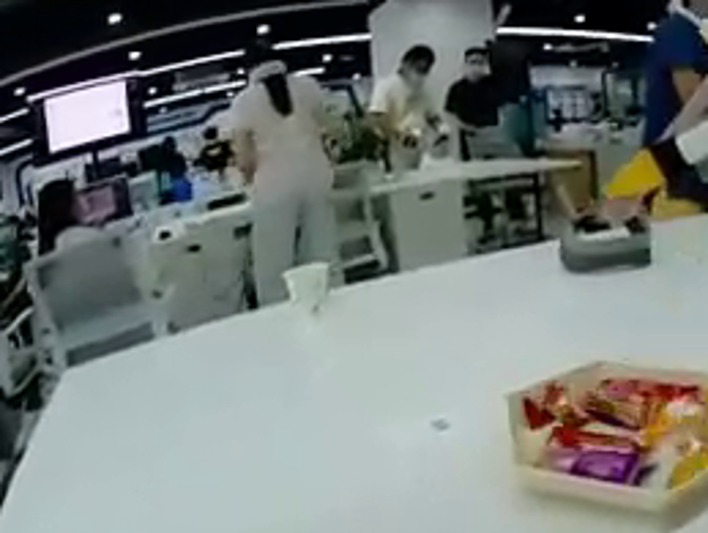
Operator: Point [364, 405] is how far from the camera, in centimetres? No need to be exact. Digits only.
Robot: 59
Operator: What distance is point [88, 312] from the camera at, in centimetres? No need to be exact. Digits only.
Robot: 198
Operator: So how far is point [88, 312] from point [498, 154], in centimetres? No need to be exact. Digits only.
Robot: 311
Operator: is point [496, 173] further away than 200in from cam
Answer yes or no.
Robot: no
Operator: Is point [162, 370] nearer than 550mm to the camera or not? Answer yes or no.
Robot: no
